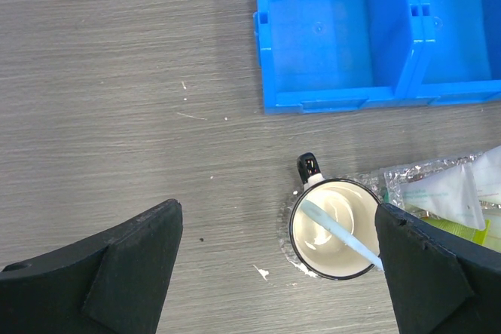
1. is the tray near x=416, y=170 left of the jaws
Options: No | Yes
No
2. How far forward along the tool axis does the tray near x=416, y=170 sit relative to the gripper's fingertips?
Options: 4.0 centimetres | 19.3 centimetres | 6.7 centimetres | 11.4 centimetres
11.4 centimetres
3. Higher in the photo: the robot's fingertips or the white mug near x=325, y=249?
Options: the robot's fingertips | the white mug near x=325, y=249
the robot's fingertips
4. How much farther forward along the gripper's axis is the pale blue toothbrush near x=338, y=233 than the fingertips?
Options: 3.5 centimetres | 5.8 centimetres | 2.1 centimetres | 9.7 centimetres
5.8 centimetres
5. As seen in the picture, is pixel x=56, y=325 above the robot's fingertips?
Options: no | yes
no
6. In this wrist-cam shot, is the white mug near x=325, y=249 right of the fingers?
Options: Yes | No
Yes
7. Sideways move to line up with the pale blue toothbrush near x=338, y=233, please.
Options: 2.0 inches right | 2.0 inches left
2.0 inches right
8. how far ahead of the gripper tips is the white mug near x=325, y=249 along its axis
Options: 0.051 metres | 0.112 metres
0.051 metres
